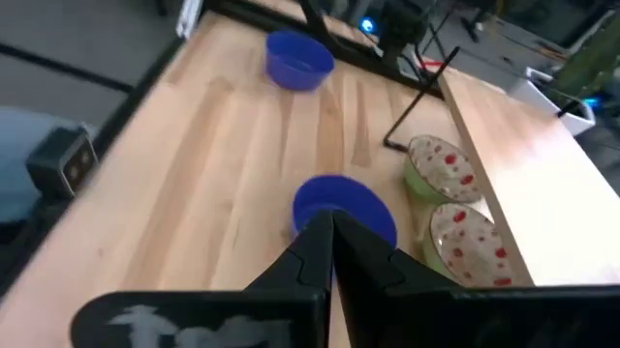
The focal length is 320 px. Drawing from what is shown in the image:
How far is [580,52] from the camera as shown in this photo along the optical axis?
1.620 ft

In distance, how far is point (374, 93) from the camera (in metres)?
0.600

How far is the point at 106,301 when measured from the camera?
35 mm

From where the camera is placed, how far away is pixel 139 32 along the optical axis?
1628 mm

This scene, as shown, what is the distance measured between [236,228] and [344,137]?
0.232 m

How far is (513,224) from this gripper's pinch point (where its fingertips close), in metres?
0.210

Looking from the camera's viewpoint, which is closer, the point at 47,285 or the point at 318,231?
the point at 318,231

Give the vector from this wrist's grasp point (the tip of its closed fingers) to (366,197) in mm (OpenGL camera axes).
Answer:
(58, -10, -259)

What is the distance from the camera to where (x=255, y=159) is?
39.4 cm

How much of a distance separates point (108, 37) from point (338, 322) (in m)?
1.778

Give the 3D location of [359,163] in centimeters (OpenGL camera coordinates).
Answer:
(7.5, 1.4, -45.8)

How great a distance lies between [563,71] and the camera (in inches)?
20.36

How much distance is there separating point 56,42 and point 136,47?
0.314m

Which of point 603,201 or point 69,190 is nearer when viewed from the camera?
point 69,190

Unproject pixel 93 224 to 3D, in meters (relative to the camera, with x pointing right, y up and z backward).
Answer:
(-0.191, -0.046, -0.278)

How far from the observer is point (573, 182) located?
33.1 centimetres

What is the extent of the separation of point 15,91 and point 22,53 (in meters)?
0.238

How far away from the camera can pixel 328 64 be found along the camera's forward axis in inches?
20.75

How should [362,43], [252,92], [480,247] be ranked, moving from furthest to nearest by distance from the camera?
[362,43] > [252,92] > [480,247]

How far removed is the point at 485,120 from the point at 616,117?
3.518 m

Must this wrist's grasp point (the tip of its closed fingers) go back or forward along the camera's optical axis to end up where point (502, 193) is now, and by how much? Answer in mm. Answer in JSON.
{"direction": "forward", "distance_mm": 164}

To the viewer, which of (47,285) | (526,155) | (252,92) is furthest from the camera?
(252,92)

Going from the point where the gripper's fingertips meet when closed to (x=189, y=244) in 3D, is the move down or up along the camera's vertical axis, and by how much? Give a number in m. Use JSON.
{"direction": "down", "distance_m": 0.049}

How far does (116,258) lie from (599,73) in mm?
692

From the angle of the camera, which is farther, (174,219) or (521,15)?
(521,15)

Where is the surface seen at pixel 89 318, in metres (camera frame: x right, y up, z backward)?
(-0.025, -0.017, -0.036)

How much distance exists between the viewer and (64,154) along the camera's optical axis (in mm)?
253
